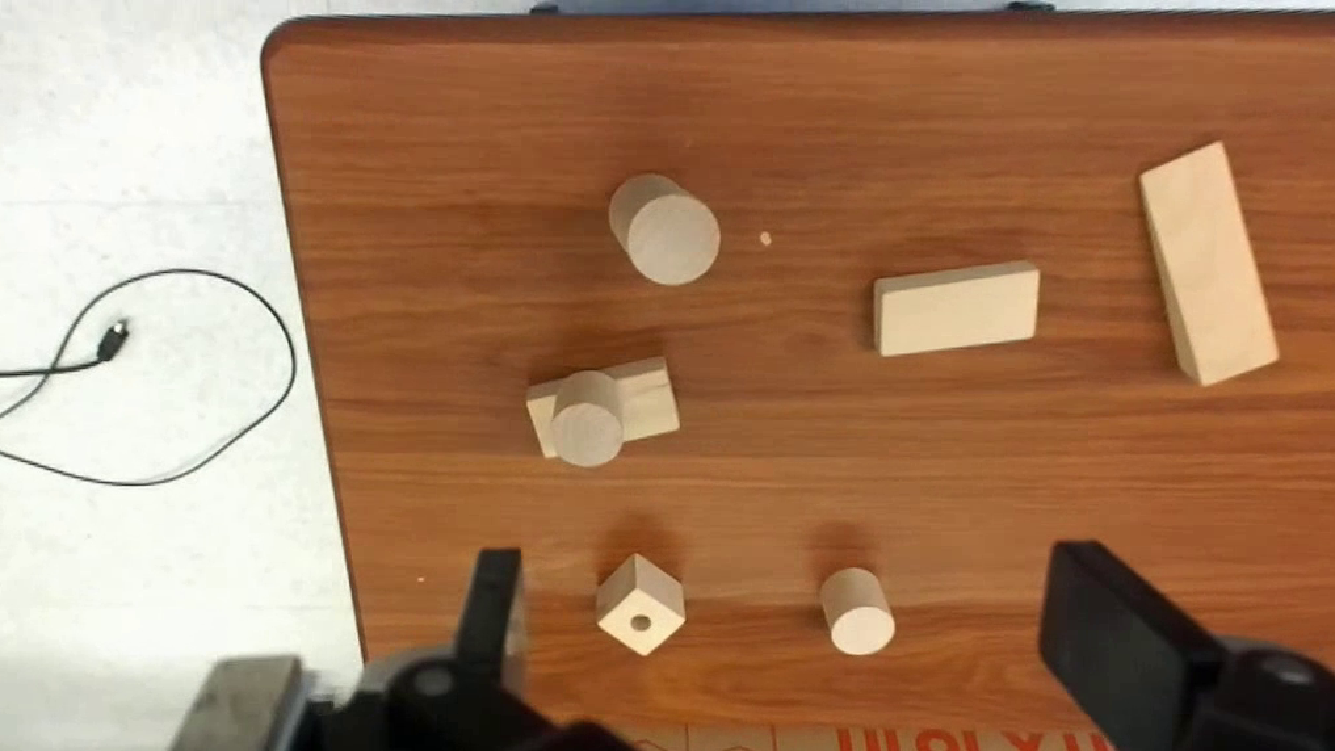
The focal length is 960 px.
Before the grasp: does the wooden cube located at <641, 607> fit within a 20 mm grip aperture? No
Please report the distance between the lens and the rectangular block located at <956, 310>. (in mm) 384 mm
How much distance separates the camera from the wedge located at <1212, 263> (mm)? 373 mm
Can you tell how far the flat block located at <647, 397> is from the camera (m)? 0.403 m
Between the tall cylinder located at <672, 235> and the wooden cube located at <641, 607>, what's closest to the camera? The tall cylinder
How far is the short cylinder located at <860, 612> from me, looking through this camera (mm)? 440 mm
